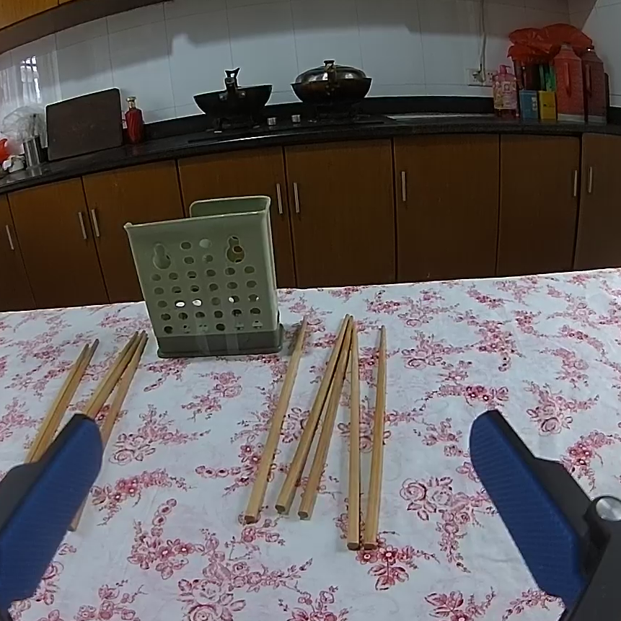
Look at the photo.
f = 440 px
Q: Planning a pinch grasp on the pale green perforated utensil holder: how wide is it?
A: Close to 130mm.
Q: Camera-to-pale green perforated utensil holder range?
A: Looks like 405mm.
